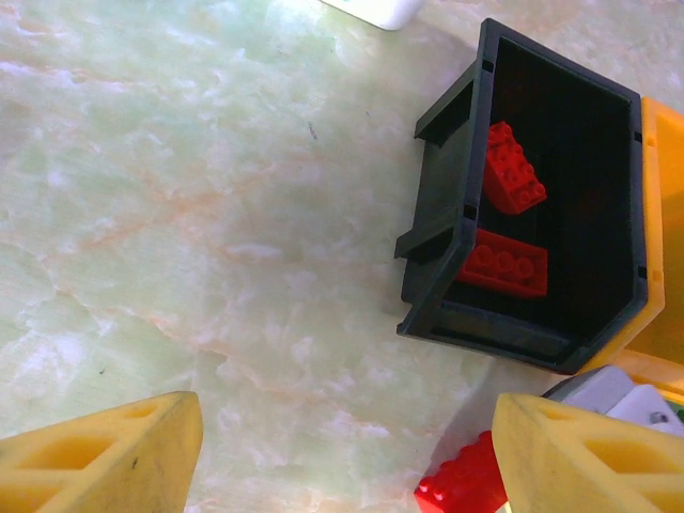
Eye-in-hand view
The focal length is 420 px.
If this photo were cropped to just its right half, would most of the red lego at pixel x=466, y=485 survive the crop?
Yes.
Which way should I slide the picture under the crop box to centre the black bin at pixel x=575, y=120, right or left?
Left.
